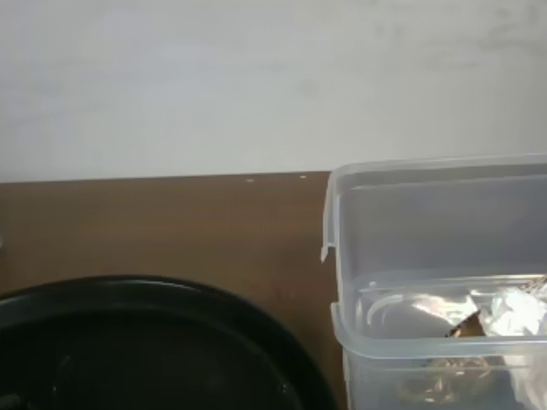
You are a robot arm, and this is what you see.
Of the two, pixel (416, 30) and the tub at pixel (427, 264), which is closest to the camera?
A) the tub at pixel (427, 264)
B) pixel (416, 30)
A
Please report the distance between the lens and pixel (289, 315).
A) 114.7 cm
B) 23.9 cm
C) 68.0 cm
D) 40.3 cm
D
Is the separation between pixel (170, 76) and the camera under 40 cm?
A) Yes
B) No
B
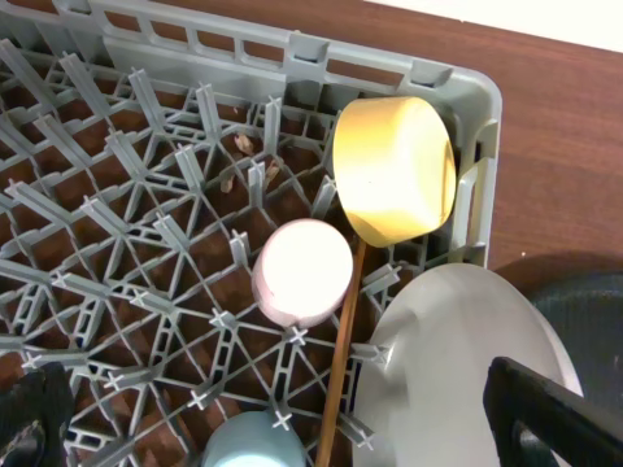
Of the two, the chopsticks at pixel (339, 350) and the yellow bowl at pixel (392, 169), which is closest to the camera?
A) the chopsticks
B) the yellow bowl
B
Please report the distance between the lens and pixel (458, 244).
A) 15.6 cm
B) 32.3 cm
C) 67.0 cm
B
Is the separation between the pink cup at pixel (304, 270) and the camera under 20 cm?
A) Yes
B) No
B
